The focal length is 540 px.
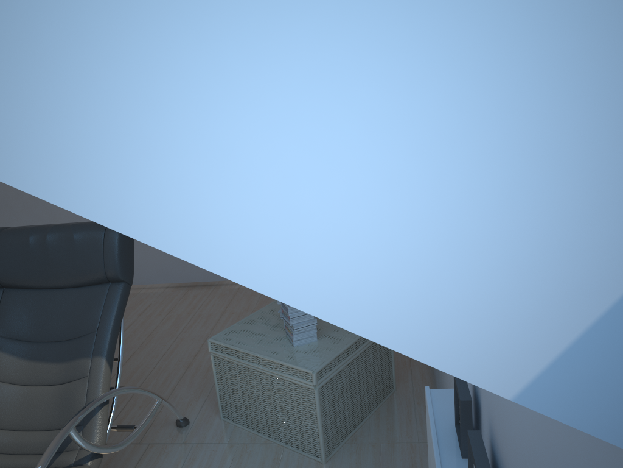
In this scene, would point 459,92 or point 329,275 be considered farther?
point 329,275

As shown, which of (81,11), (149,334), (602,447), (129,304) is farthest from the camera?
(129,304)

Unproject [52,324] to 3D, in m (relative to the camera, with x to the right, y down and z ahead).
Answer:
(-1.22, 0.43, 2.54)

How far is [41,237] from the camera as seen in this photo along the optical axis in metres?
2.58

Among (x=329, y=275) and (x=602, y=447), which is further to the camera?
(x=602, y=447)

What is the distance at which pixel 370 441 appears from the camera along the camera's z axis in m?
2.77

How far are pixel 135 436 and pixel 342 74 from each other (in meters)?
2.51

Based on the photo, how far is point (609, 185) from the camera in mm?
359

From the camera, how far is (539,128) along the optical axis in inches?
14.0

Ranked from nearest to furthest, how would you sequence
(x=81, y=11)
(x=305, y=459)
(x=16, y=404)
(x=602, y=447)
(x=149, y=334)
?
(x=81, y=11) → (x=602, y=447) → (x=16, y=404) → (x=305, y=459) → (x=149, y=334)

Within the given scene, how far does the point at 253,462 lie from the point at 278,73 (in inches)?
105

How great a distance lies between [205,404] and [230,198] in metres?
3.09

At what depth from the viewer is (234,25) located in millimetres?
359

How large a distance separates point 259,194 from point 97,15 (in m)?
0.16

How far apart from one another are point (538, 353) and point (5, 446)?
2.60m

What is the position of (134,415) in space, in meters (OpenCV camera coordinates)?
(-1.05, 1.08, 3.20)

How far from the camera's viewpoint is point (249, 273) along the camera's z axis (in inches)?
16.1

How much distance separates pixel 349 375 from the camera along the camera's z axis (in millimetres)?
2765

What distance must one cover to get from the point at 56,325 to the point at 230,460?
3.56 ft

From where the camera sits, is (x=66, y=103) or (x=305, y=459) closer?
(x=66, y=103)

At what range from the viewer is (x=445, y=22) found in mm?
343

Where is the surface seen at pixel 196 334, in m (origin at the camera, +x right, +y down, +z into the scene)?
(-0.89, 0.78, 4.18)

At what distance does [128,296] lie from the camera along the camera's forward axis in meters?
2.58
